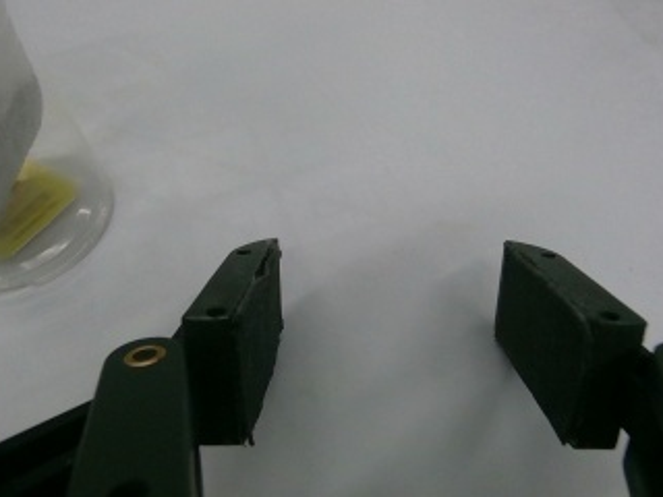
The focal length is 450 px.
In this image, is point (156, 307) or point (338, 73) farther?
point (338, 73)

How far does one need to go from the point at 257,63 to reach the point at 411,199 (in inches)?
3.23

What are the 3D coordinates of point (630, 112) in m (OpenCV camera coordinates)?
(0.103, -0.047, 0.150)

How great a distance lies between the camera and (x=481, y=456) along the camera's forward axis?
0.314 feet

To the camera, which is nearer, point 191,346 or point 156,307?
point 191,346

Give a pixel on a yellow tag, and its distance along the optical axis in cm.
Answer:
(25, 208), 13.0 cm

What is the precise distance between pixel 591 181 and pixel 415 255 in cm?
6.2

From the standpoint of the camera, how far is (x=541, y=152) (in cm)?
14.1

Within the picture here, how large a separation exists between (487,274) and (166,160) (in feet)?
0.34

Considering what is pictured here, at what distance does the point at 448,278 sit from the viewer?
0.12m

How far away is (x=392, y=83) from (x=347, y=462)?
0.407ft

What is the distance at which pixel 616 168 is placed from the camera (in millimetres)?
137

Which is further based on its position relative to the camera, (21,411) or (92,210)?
(92,210)

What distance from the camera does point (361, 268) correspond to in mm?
121

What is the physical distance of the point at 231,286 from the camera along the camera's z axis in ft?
0.25

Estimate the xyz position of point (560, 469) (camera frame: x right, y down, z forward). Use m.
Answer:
(0.049, 0.047, 0.094)

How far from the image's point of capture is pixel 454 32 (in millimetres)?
175

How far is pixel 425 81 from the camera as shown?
160mm
